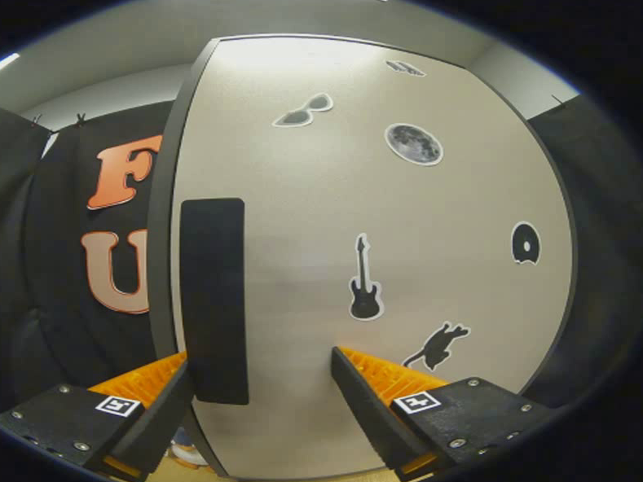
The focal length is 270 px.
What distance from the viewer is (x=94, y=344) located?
41.6cm

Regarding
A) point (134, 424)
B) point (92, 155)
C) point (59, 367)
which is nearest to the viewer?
point (134, 424)

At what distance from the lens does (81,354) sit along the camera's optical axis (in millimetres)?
393

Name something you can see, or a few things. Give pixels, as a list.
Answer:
- cabinet door [376, 222]
- black handle [213, 300]

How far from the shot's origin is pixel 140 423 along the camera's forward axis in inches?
1.88

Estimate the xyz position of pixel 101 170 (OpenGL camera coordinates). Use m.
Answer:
(-0.665, 0.270, -0.569)

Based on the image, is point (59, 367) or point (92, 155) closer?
point (59, 367)

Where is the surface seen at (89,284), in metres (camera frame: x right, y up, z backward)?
(-0.586, -0.124, -0.461)

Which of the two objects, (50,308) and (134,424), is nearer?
(134,424)

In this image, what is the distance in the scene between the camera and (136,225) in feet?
1.842

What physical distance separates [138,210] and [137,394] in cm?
68.2

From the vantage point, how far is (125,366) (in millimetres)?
422

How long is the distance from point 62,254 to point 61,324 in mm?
235

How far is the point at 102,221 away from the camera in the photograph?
1.737 feet

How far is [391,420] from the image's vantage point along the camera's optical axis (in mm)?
67

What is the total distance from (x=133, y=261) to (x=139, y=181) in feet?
0.919

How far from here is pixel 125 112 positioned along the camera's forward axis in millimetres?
671

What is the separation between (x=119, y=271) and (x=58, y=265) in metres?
0.238
